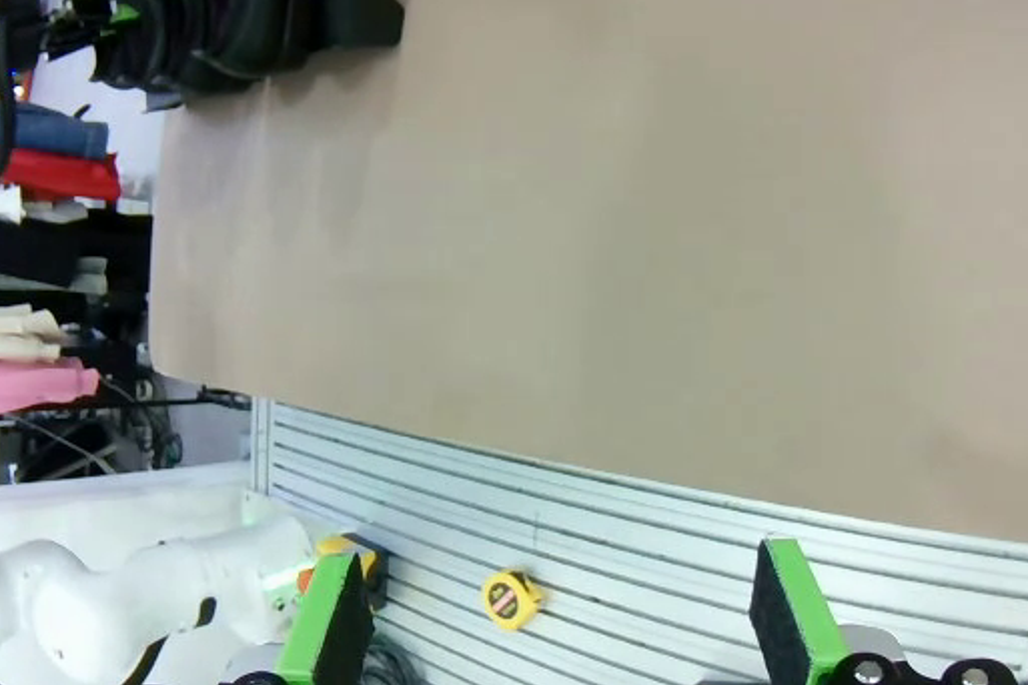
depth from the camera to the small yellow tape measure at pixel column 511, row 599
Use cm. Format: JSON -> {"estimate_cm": 71.2}
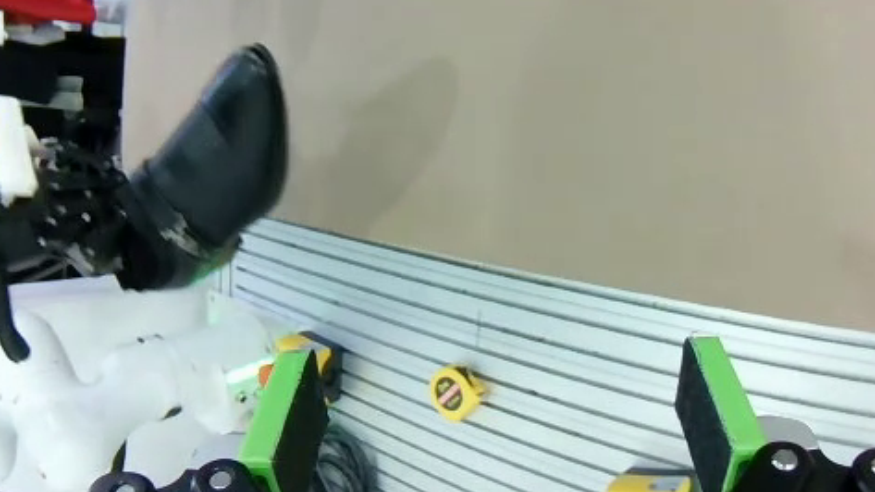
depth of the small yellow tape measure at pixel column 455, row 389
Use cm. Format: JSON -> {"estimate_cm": 71.3}
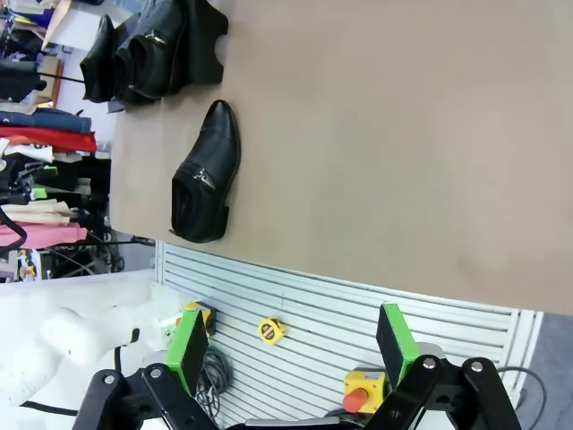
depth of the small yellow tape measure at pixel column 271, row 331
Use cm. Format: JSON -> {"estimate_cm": 71.3}
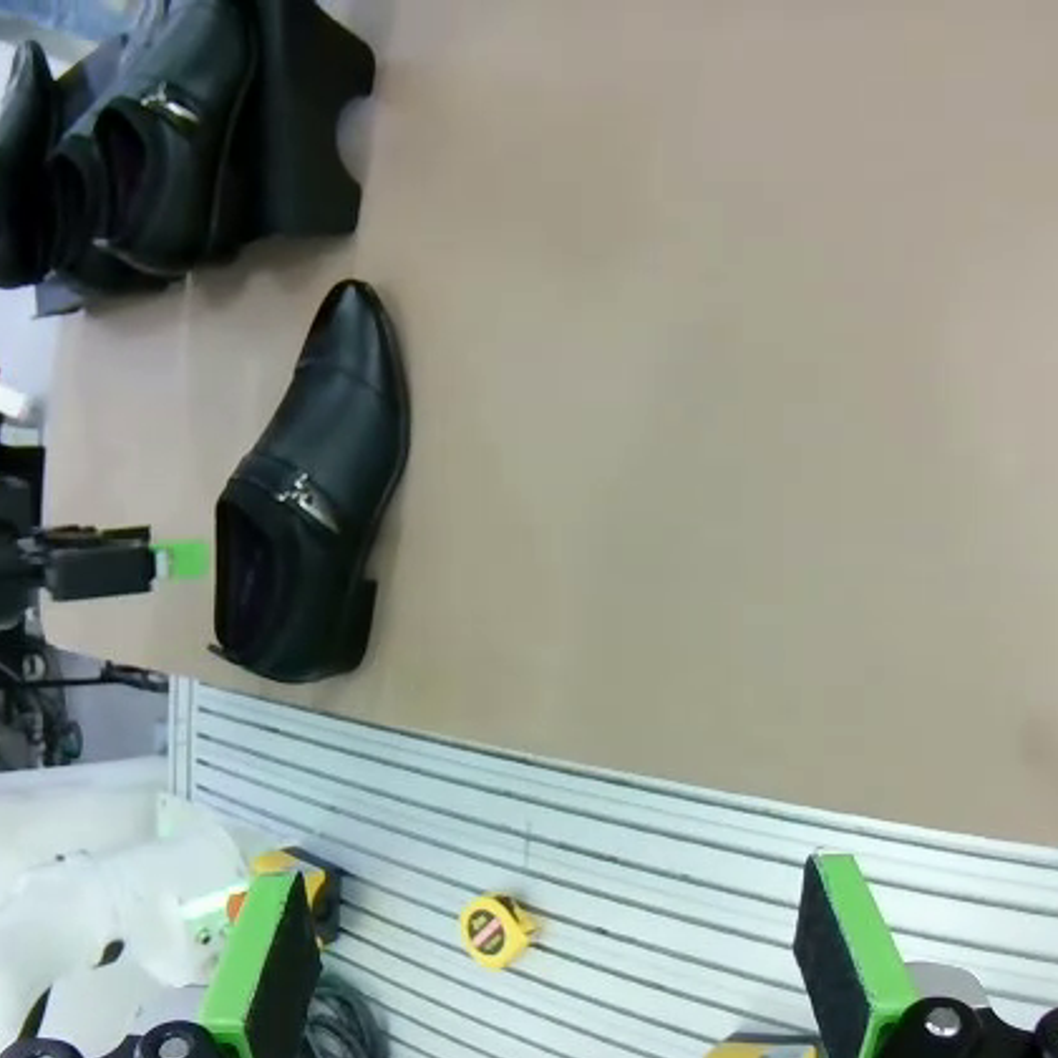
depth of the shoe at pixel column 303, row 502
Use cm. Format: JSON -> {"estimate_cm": 55.0}
